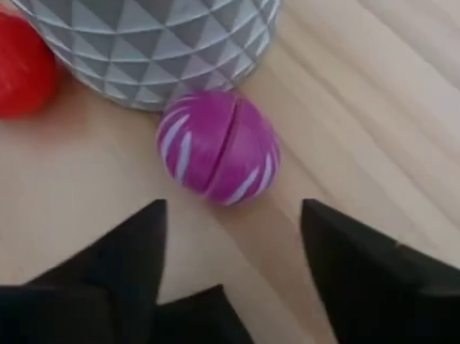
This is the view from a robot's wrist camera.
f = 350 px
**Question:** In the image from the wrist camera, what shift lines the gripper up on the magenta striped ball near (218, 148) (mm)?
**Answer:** Left: 6 mm; up: 10 mm

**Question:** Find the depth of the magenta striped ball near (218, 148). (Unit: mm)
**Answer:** 138 mm

